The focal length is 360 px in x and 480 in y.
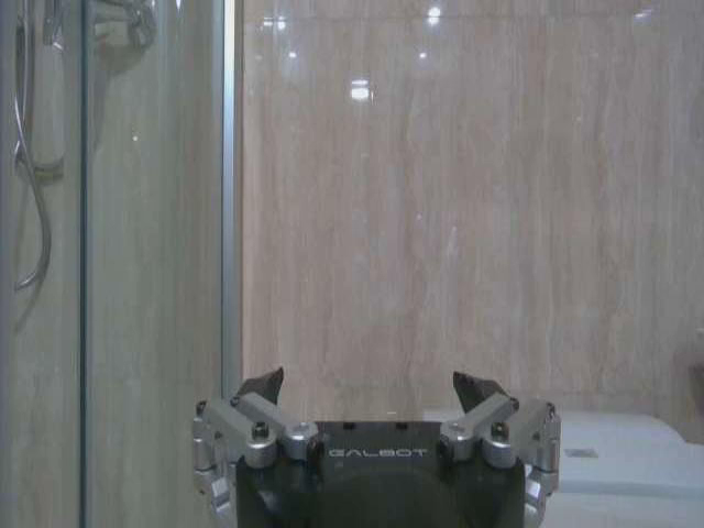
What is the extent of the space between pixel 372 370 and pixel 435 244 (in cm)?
23.0

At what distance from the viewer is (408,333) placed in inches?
28.91

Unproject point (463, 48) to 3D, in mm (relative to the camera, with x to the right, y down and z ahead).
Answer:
(221, -336, 721)

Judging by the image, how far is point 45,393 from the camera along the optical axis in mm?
762

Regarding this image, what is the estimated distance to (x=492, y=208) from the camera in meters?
0.725

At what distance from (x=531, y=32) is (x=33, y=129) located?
1032mm

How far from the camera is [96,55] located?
75.4cm

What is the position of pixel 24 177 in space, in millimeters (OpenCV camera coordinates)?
(-691, -148, 758)

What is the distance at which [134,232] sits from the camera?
75.9 cm

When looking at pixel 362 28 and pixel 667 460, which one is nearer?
pixel 667 460

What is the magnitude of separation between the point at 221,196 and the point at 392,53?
40.9cm

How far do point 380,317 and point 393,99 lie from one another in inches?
13.18

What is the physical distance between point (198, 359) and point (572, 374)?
2.426ft

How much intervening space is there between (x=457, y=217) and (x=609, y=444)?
38.2 centimetres

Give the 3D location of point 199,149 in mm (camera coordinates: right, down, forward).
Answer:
(-315, -187, 734)

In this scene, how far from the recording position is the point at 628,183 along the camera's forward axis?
0.704 metres

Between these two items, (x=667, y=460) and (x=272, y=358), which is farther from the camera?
(x=272, y=358)

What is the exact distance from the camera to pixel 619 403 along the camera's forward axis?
70.6 cm

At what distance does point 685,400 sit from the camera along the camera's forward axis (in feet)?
2.274

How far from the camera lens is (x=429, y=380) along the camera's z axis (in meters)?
0.732
